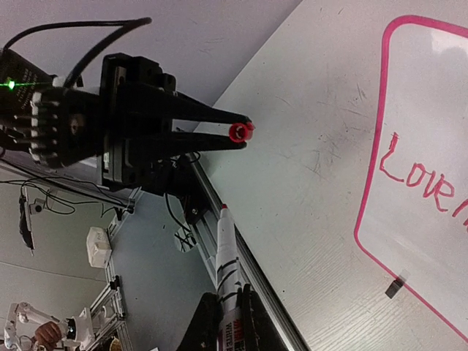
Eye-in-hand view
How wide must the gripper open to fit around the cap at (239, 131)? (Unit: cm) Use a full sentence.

The real width of the cap at (239, 131) is roughly 1.5 cm.

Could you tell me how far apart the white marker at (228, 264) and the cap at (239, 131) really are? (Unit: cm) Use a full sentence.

Taking depth into account, the white marker at (228, 264) and the cap at (239, 131) are 8.8 cm apart.

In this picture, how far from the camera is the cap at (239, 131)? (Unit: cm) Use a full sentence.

Relative to the camera, the cap at (239, 131) sits at a depth of 15.8 cm.

